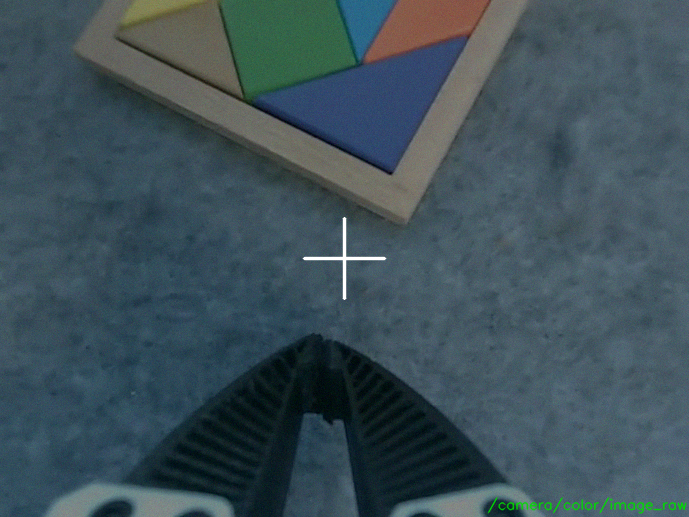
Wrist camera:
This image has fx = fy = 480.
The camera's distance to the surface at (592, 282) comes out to 0.140m.
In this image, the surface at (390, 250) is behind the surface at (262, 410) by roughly 0.047m.
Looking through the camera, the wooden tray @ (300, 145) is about 0.144m away.
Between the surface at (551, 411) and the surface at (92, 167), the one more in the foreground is the surface at (551, 411).
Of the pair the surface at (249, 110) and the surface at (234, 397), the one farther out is the surface at (249, 110).
